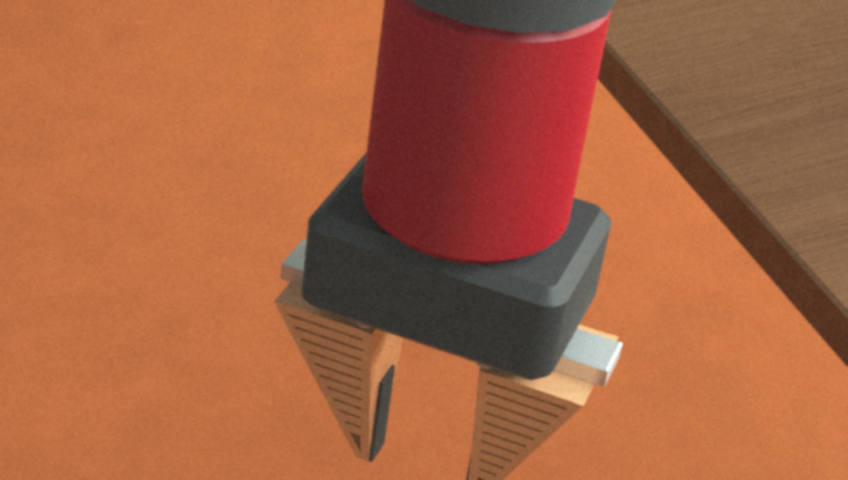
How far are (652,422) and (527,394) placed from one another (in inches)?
51.99

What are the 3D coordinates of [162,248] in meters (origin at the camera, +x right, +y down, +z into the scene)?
(-0.294, 0.010, 1.932)

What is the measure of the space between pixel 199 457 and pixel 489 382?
1272 millimetres

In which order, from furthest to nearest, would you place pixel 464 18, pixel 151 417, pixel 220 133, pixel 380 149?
1. pixel 220 133
2. pixel 151 417
3. pixel 380 149
4. pixel 464 18

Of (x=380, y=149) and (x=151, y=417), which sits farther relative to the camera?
(x=151, y=417)

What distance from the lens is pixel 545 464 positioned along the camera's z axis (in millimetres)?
1698

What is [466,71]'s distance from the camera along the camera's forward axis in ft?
1.300

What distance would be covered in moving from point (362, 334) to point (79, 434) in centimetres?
130.3

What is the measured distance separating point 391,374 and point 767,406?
133.7 centimetres

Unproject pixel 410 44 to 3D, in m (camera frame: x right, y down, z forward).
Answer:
(-0.003, -0.046, 0.402)

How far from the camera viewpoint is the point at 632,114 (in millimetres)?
931

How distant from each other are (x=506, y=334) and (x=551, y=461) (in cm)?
128.9

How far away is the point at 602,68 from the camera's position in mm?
952

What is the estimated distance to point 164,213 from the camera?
1.979 m

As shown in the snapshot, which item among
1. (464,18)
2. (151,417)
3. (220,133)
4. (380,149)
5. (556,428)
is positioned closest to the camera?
(464,18)

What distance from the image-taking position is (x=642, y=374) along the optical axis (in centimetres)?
180.0

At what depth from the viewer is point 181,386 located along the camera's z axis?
1.766 metres

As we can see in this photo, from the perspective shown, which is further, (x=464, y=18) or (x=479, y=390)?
(x=479, y=390)

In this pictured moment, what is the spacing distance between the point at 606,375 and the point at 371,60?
1805 millimetres

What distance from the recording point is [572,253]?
43.8 cm

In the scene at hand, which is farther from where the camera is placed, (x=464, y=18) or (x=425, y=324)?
(x=425, y=324)

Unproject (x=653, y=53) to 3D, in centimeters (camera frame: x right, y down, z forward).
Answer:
(12.5, -10.1, 93.6)

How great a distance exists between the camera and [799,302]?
815 millimetres
